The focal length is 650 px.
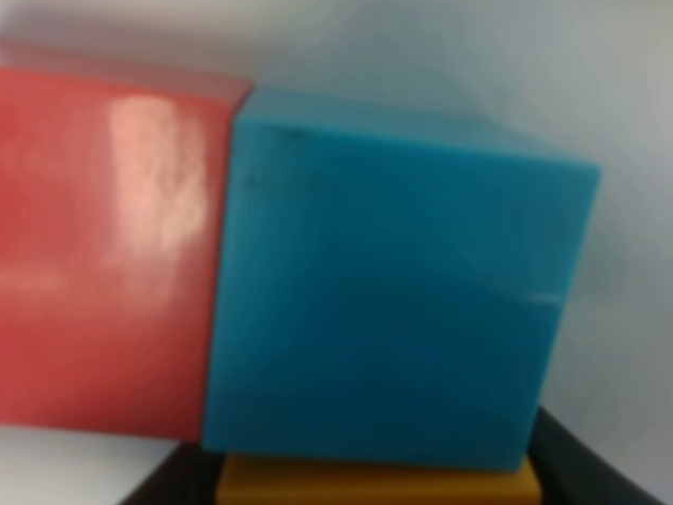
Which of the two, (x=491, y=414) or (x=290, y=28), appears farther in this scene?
(x=290, y=28)

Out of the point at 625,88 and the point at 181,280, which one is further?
the point at 625,88

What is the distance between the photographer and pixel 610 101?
12.0 cm

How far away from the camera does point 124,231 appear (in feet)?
0.271

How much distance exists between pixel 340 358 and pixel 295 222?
2.0 cm

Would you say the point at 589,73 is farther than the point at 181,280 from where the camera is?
Yes

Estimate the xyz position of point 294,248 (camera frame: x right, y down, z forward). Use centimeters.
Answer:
(-0.5, 0.0, 8.3)

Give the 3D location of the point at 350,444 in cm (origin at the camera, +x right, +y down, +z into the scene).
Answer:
(0.2, 2.7, 9.3)

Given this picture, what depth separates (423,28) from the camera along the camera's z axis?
0.115 meters

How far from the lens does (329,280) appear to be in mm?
85

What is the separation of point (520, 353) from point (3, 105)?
0.232 feet

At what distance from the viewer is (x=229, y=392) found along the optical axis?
0.088 metres

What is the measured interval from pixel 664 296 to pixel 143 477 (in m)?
0.104

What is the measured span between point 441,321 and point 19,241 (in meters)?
0.054

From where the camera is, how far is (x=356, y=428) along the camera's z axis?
0.300ft

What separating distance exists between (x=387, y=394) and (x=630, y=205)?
68mm

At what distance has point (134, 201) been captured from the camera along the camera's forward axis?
82 millimetres

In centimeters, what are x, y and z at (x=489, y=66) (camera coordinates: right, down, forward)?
(2.7, -3.3, 11.7)

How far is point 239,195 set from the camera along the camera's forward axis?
80mm

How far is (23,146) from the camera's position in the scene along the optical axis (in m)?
0.078
